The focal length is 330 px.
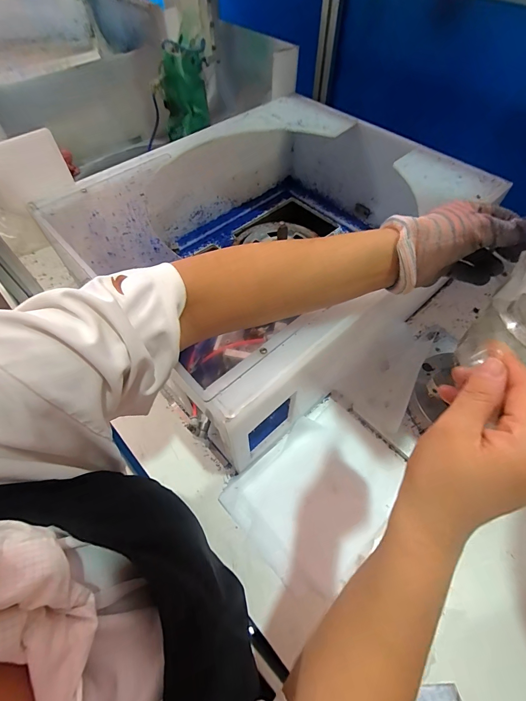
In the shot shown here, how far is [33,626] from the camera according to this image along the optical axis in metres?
0.171

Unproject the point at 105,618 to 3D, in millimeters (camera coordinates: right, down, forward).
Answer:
(-101, 172, 212)

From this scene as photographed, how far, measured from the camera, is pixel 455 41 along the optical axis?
597 mm

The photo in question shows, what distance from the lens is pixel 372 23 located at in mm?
614

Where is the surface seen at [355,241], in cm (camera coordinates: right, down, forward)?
(8.4, -9.9, 30.1)

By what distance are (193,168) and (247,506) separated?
56.0 cm

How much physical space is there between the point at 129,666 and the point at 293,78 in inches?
34.29

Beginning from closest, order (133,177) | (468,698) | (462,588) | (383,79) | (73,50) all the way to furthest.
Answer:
(468,698)
(462,588)
(133,177)
(383,79)
(73,50)

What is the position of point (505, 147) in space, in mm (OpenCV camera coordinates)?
(508, -425, 692)

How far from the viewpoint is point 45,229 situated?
0.448 m

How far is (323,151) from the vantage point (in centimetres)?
70.1

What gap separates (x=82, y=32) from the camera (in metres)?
1.013

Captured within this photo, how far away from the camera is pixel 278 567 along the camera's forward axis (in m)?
0.396

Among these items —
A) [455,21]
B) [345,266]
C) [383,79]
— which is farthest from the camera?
[383,79]

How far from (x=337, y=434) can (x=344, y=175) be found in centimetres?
55.8

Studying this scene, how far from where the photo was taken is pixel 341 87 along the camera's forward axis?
2.285 feet

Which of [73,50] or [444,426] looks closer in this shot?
[444,426]

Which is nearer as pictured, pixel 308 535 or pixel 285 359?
pixel 285 359

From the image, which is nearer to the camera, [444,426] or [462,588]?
[444,426]

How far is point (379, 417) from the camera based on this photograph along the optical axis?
48.9cm

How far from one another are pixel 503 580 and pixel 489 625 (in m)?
0.051

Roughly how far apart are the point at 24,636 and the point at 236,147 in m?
0.684

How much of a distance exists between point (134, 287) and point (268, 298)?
4.38 inches
